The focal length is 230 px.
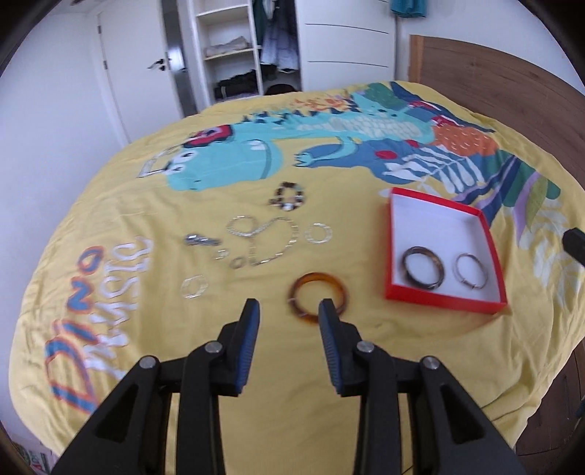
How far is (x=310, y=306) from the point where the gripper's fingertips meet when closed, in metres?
0.159

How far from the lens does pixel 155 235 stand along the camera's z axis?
389mm

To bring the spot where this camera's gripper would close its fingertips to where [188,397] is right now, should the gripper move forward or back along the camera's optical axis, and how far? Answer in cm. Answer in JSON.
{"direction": "back", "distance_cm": 7.8}

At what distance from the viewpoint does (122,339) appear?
9.54 inches

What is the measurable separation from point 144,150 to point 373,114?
3.220 feet

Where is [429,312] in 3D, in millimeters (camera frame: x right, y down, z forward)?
(188, 89, 251)

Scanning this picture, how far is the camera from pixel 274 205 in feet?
1.365

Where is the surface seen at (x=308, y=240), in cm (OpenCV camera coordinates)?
(3.0, -0.8, 35.5)

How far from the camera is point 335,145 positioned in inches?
22.02

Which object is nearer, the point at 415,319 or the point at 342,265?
the point at 415,319

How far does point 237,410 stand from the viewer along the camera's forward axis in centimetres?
19.3

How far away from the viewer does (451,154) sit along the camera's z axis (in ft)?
1.668

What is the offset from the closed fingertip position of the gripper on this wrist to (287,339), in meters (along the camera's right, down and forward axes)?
(-0.003, 0.077, 0.123)

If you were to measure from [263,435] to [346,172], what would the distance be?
1.603 feet

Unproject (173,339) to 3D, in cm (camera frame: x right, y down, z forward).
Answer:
(-15.5, 12.5, 25.3)

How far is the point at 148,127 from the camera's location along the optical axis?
1.564 m

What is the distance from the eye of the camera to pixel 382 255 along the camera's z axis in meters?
0.321

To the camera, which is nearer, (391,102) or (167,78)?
(391,102)

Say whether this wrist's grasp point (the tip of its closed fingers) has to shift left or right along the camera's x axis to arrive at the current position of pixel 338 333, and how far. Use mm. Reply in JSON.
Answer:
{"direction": "right", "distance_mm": 21}

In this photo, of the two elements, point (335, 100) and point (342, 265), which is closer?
point (342, 265)

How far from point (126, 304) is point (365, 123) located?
0.835 meters

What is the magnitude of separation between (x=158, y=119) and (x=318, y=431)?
220.0cm

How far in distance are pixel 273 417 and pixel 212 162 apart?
58.7 cm

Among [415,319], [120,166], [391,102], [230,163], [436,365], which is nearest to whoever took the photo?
[436,365]

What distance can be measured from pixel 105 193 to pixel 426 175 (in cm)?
95.6

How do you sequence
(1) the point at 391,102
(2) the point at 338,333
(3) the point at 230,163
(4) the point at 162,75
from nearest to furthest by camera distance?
(2) the point at 338,333 → (3) the point at 230,163 → (1) the point at 391,102 → (4) the point at 162,75

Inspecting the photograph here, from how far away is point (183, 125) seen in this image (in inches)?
35.65
